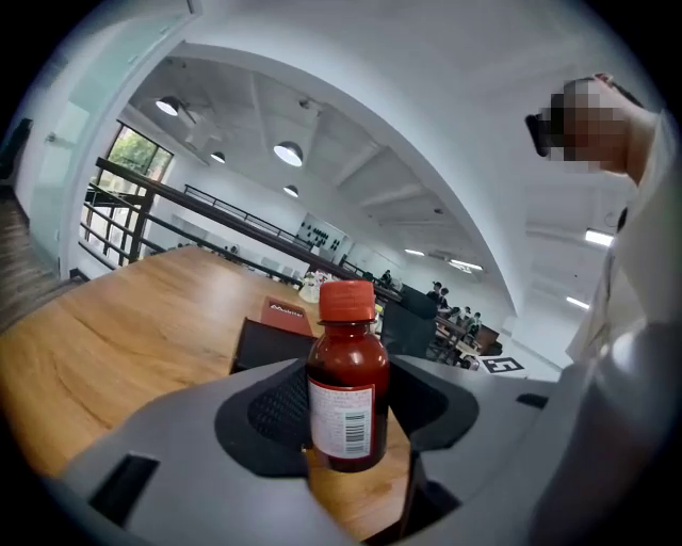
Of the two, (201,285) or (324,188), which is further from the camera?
(324,188)

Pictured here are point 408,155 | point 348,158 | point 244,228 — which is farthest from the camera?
point 348,158

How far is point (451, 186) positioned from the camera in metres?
1.263

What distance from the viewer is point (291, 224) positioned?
6069 mm

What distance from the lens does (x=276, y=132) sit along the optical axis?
3.260 metres

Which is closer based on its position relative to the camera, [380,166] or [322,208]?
[380,166]

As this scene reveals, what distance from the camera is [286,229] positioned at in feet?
19.797

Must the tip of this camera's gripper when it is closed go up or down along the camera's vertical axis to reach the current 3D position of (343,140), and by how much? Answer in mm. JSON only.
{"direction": "up", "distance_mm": 3150}

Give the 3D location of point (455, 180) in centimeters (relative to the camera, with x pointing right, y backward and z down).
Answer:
(110.3, -127.3, -94.1)

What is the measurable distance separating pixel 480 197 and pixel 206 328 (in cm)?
248.9

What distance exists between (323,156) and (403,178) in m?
2.335

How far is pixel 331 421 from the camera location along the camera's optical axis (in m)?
0.066

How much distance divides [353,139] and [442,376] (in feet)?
13.665

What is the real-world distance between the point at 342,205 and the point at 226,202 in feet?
14.701

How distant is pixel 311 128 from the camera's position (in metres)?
2.863

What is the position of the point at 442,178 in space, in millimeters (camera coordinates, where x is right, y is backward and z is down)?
(905, -1214, -892)

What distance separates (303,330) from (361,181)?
5.071 m

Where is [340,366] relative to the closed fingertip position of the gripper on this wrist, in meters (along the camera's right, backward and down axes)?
(-0.010, 0.039, -0.009)

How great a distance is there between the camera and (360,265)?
7002 millimetres

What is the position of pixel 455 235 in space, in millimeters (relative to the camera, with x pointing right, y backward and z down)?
(3214, -4043, -1163)

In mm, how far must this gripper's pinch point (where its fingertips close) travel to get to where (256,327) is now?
323

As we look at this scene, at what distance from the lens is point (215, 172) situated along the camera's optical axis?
4.352 meters

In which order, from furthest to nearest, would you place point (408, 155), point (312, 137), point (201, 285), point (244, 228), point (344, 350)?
point (312, 137)
point (408, 155)
point (244, 228)
point (201, 285)
point (344, 350)

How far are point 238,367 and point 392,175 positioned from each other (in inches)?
175.73

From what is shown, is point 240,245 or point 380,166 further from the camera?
point 240,245

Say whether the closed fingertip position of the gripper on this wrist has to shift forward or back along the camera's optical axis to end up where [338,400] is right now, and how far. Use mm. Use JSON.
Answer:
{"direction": "back", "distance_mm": 43}

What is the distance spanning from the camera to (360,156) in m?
3.392
